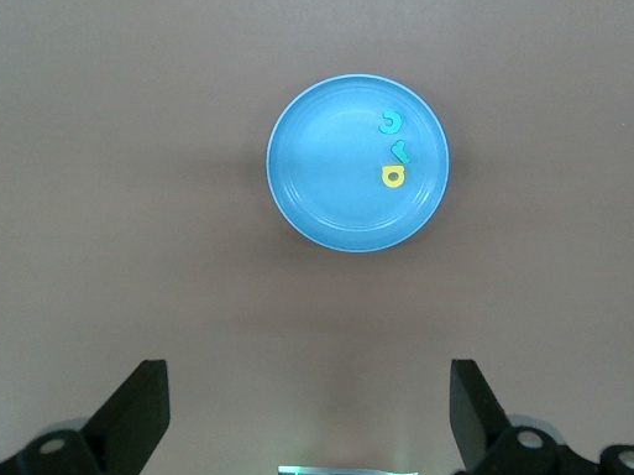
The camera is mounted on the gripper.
Along the gripper's pointing direction, how far is the fingertip plane from the blue plate @ x=321, y=173? Reply in plain English. 38.3cm ahead.
Are the gripper and the blue plate @ x=321, y=173 aligned to within 2.5cm? No
